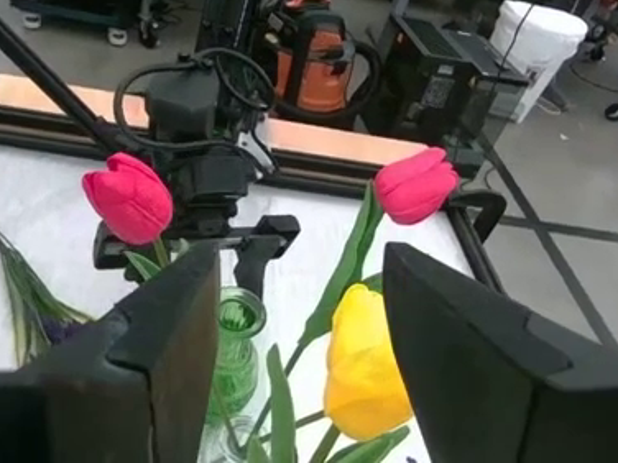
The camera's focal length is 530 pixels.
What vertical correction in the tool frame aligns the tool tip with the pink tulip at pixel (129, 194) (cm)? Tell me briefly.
Shift 4.1 cm down.
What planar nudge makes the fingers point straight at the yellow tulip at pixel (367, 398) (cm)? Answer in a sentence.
Pointing the fingers straight at the yellow tulip at pixel (367, 398) calls for a shift of 3.0 cm to the right and 8.8 cm down.
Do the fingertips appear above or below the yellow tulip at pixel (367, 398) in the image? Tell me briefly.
In the image, the fingertips are above the yellow tulip at pixel (367, 398).
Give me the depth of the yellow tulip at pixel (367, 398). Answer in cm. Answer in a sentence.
In camera coordinates, the yellow tulip at pixel (367, 398) has a depth of 19.0 cm.
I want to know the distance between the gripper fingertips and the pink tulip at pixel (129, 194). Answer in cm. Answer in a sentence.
Distance from the claw tips to the pink tulip at pixel (129, 194) is estimated at 15.3 cm.
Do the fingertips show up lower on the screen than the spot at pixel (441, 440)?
No.
